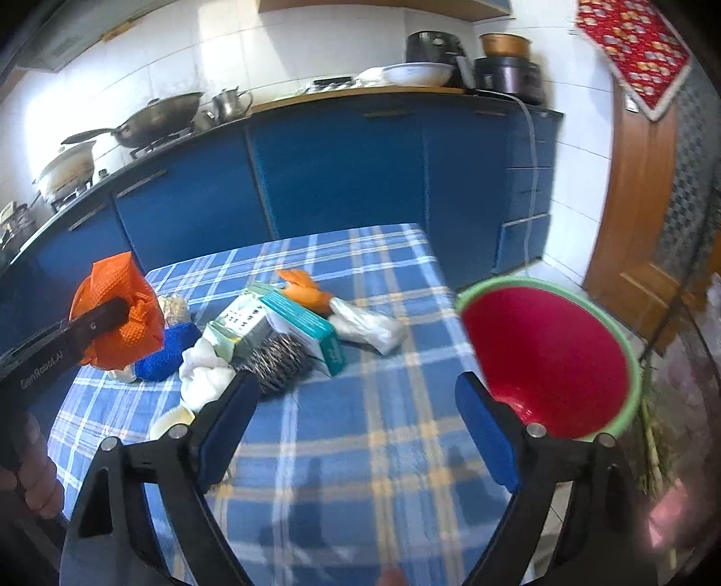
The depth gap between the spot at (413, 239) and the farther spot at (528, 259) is 78.9 centimeters.
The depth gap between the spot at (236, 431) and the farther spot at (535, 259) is 113.1 centimeters.
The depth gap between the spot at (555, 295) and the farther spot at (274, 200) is 32.7 centimeters.
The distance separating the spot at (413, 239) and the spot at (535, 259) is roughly 117.6 centimeters.
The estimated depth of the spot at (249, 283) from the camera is 36.9 centimeters.
